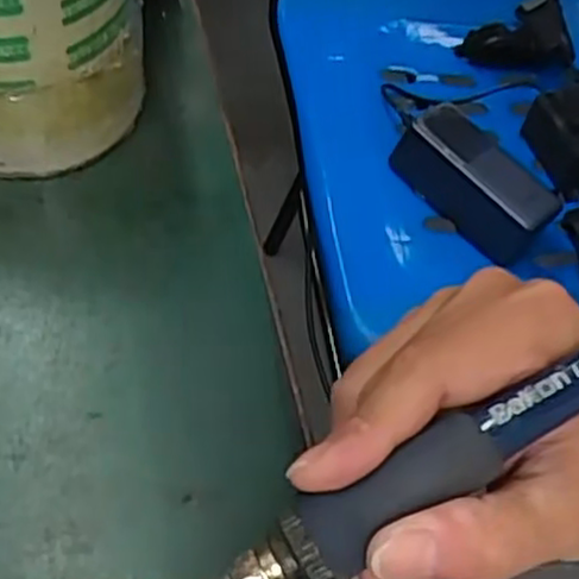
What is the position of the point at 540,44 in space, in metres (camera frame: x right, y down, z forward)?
(0.230, -0.226, 0.788)

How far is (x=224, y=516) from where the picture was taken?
246 mm

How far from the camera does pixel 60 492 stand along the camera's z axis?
0.245 m

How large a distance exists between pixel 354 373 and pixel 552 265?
0.485m

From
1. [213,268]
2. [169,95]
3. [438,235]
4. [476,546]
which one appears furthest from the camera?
[438,235]

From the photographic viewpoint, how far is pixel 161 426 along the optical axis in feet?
0.852

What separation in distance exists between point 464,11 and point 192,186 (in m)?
0.589

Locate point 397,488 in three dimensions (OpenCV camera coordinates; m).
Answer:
(0.026, 0.049, 0.207)

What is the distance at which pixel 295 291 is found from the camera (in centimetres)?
116.5

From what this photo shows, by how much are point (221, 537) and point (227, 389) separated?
0.163 ft

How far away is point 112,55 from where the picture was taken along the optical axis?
0.276 metres

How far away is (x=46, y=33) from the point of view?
249mm

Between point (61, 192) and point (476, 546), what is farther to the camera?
point (61, 192)

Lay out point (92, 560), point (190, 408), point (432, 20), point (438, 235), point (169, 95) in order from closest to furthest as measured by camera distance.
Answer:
point (92, 560), point (190, 408), point (169, 95), point (438, 235), point (432, 20)

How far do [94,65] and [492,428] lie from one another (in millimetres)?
171

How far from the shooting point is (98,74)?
27.5 cm

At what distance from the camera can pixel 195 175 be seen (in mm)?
313

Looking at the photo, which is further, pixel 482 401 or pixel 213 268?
pixel 213 268

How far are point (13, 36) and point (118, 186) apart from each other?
7.4 cm

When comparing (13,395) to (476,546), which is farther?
(13,395)

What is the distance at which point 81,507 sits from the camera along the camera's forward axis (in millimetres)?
244

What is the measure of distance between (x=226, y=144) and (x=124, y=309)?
83mm

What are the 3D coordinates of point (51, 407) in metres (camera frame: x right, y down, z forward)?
(-0.076, 0.038, 0.258)
